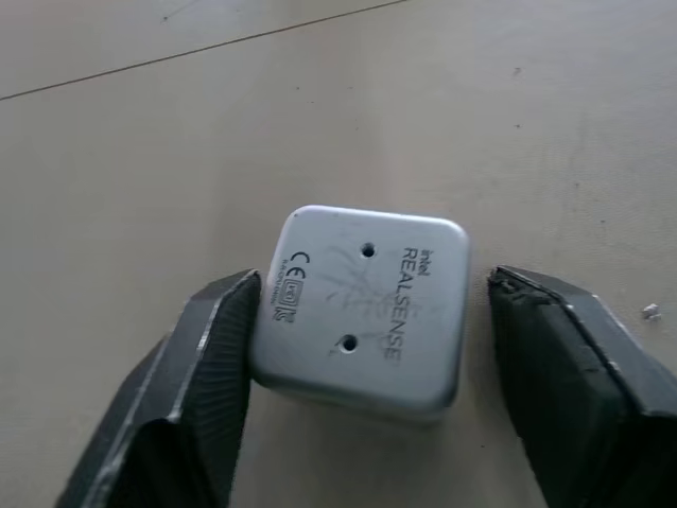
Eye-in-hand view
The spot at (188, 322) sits 72 mm from the camera.
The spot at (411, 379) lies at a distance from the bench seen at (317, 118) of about 93 mm.
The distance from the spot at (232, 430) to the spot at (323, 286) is 33 mm.
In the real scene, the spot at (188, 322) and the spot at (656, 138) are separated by 127 mm, point to point.
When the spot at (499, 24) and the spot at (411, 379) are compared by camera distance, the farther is the spot at (499, 24).
